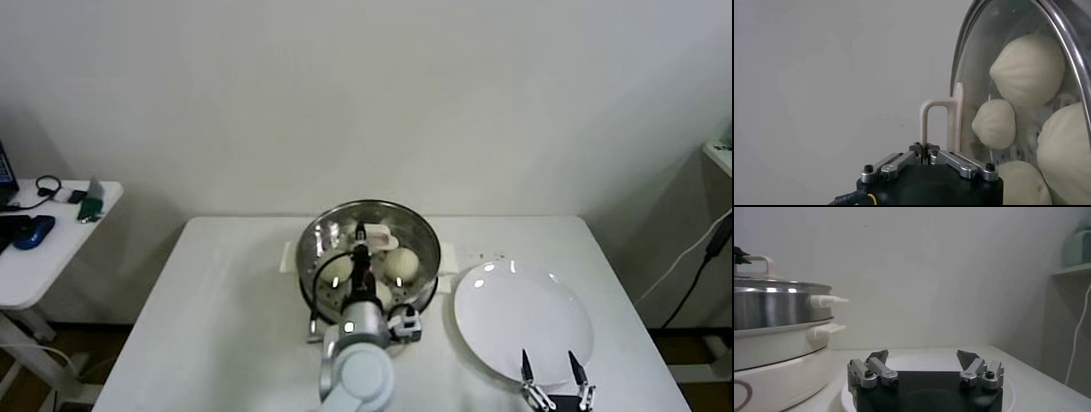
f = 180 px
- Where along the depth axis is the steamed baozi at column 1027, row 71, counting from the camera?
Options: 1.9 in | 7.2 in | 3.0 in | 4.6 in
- 7.2 in
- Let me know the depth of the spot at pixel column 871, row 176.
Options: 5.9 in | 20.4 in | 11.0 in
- 5.9 in
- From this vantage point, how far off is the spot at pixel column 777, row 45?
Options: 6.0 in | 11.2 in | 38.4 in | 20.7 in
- 20.7 in
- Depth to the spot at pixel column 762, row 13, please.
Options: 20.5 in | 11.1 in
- 20.5 in
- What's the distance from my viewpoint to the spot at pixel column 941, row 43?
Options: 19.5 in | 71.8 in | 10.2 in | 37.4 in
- 19.5 in
